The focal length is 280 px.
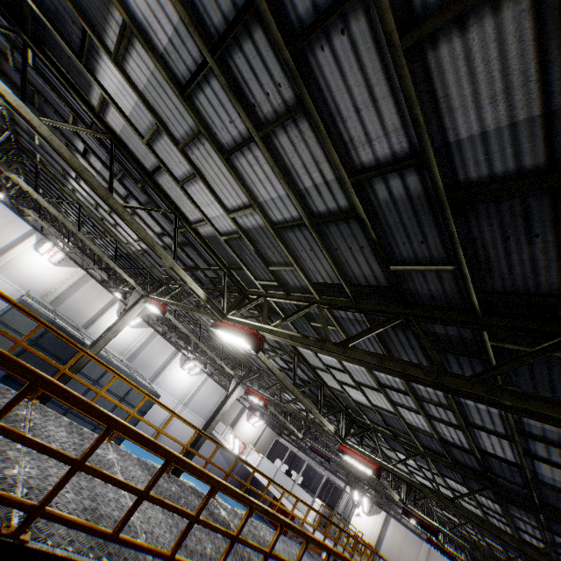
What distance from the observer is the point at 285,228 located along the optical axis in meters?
4.77

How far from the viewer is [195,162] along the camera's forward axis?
16.4 feet

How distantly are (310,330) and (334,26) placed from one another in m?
6.29

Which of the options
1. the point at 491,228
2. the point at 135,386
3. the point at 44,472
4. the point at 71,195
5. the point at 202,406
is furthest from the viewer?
the point at 202,406

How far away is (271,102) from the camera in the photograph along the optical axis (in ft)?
10.7

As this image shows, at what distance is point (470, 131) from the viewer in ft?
7.78

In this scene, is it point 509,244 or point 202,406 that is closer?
point 509,244

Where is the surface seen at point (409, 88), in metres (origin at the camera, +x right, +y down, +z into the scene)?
(1.08, -1.60, 2.33)

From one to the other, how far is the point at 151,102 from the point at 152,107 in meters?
0.06

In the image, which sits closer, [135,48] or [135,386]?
[135,48]

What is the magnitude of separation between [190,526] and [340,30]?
6.25 metres

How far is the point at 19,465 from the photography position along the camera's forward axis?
12.9 feet

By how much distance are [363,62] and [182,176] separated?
13.6 feet

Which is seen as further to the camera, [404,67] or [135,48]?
[135,48]

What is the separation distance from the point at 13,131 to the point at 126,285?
10261 millimetres

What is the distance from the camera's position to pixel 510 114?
7.05ft

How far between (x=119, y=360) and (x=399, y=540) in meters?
28.9

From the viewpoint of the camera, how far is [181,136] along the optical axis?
469cm

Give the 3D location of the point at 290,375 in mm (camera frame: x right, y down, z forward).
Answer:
(469, 4424, 13047)

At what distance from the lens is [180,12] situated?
302 centimetres

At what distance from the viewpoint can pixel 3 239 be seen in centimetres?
2112

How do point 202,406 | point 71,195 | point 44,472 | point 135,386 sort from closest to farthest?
point 44,472, point 135,386, point 71,195, point 202,406

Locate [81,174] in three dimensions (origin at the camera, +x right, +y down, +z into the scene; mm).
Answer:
(-3912, -2081, 5527)
